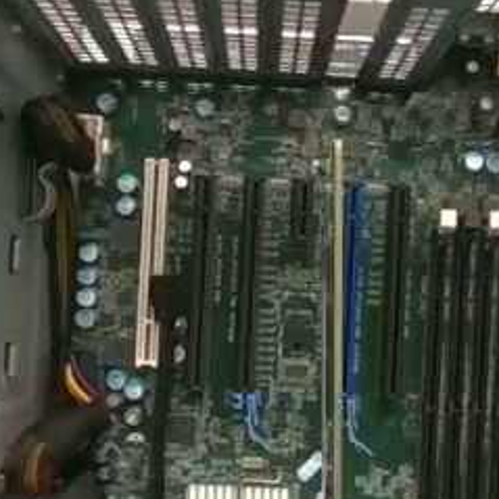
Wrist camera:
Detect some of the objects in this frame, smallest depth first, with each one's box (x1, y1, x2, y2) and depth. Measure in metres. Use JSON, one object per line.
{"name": "white PCI slot", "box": [134, 159, 171, 367], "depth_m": 0.336}
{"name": "black RAM slot", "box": [290, 180, 315, 240], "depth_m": 0.341}
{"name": "black RAM slot", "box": [186, 175, 215, 386], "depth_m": 0.342}
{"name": "black RAM slot", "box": [236, 177, 263, 388], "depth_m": 0.343}
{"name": "black RAM slot", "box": [378, 186, 411, 399], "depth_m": 0.346}
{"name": "blue PCIe slot", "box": [344, 184, 374, 455], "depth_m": 0.346}

